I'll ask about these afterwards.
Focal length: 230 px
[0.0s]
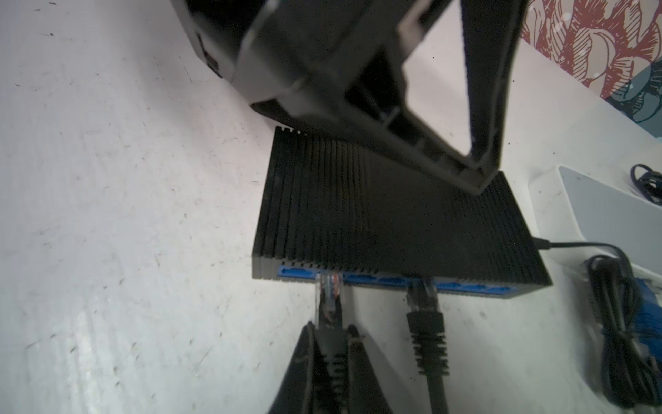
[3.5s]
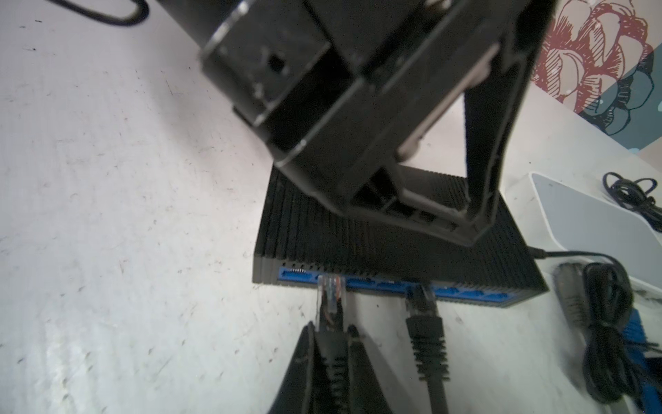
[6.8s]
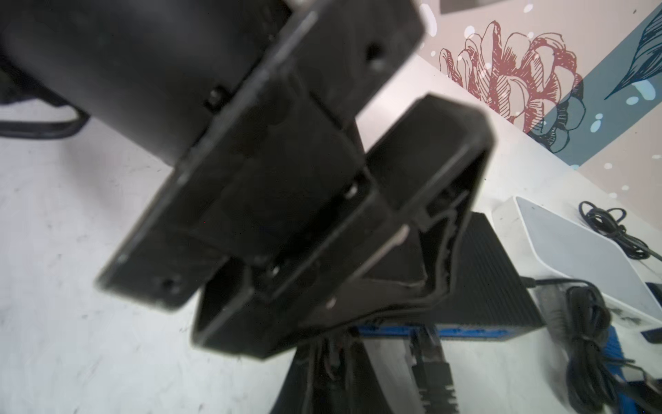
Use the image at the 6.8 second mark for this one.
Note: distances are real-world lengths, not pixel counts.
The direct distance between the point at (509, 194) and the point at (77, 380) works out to 32 centimeters.
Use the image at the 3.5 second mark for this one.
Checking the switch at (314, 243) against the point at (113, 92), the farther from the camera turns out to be the point at (113, 92).
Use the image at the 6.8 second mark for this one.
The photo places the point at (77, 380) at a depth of 8 centimeters.
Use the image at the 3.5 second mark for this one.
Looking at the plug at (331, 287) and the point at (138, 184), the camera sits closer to the plug at (331, 287).
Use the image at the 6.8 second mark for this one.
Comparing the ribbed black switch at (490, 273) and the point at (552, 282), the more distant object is the point at (552, 282).
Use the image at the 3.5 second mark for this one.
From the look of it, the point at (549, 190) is 17 centimeters from the camera.
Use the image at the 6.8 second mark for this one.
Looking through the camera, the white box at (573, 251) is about 17 centimeters away.
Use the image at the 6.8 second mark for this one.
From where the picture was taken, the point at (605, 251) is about 18 centimeters away.
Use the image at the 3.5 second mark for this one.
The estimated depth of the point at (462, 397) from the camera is 10 centimeters.
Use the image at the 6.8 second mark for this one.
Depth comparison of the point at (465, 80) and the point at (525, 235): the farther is the point at (465, 80).
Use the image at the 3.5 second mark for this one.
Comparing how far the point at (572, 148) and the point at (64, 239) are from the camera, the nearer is the point at (64, 239).
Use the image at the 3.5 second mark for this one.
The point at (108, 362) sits 8 centimeters from the camera.
